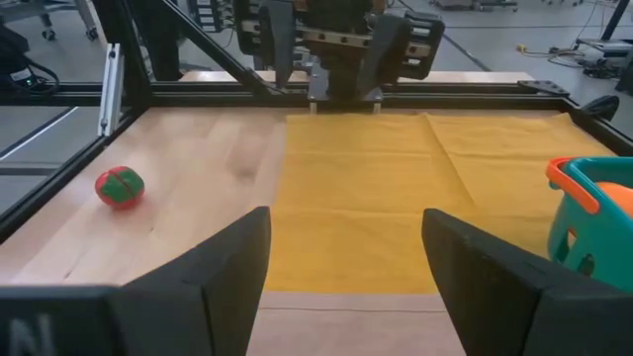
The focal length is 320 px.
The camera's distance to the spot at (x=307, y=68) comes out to 66 cm.
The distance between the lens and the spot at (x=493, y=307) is 7 cm.
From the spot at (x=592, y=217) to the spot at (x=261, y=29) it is 29 cm.
